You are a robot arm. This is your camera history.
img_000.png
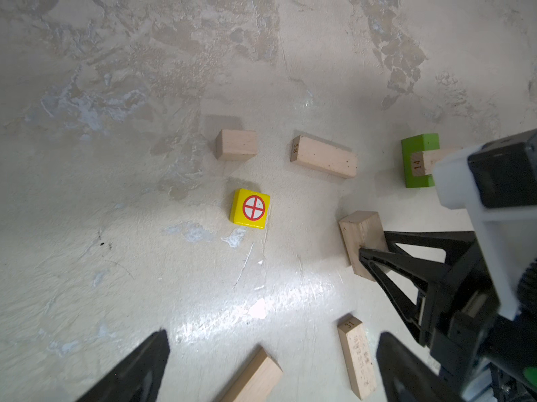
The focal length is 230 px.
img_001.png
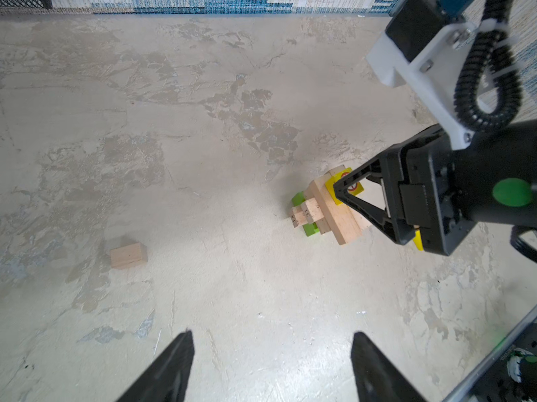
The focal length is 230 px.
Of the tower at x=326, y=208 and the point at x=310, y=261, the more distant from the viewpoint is the point at x=310, y=261.
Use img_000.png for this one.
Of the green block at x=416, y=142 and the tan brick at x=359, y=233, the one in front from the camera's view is the tan brick.
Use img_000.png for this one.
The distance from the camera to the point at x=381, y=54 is 28.1 cm.
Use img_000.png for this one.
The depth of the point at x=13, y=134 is 15.8 cm.
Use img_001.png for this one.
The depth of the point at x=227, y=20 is 44.7 cm.
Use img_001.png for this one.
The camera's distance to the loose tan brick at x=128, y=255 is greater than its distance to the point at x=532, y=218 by 14.1 cm.
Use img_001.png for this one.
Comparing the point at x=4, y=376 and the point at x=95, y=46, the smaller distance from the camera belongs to the point at x=4, y=376.
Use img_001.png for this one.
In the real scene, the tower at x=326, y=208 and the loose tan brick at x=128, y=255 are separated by 22.5 cm, point to point.
